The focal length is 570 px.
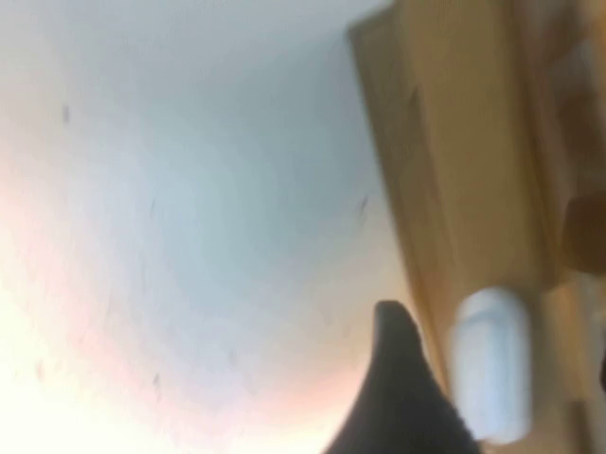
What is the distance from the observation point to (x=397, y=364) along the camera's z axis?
8.7 cm

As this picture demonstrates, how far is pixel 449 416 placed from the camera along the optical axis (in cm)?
7.1

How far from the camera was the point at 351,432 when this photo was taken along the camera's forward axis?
0.070 m

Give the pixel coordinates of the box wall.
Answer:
[446, 179]

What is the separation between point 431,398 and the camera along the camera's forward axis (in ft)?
0.255

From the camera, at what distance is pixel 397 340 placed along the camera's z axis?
9.5 centimetres

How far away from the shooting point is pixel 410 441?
0.217ft

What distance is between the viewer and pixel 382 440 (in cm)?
6.6
